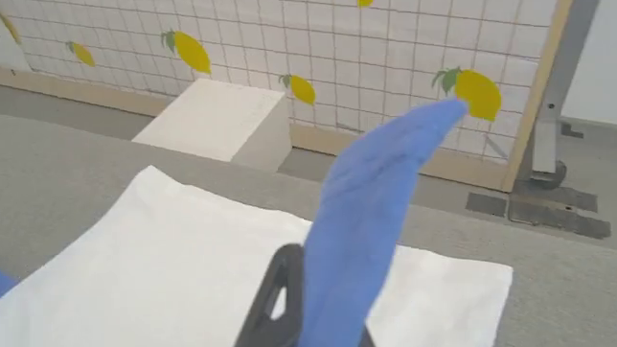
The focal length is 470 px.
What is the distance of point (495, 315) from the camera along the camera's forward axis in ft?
1.072

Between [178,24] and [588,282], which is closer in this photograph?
[588,282]

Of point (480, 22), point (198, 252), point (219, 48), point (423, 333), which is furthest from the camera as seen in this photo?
point (219, 48)

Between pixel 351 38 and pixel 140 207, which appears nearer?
pixel 140 207

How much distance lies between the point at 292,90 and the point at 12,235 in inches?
26.20

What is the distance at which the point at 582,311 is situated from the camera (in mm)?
335

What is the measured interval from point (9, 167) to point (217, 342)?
0.362 meters

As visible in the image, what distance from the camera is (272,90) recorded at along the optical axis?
102.4cm

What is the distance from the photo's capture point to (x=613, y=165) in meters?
0.980

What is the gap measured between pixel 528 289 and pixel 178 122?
0.768 metres

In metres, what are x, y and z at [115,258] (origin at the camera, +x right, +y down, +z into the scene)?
(-0.163, 0.072, 0.389)

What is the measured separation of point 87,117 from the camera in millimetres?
1278

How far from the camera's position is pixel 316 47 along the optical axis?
919 mm

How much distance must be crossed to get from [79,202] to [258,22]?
1.929 ft

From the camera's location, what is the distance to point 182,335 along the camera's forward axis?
328 millimetres

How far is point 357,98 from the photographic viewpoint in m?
0.950

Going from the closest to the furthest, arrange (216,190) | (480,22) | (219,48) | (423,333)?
(423,333) < (216,190) < (480,22) < (219,48)

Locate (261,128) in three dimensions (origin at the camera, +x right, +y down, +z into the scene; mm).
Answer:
(-93, -87, 946)

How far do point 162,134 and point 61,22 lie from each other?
485 millimetres

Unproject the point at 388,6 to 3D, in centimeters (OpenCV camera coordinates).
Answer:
(13.3, -27.6, 81.5)

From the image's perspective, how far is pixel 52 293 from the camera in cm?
36.1

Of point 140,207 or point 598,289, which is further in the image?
point 140,207

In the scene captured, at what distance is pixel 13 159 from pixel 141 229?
23.3 cm
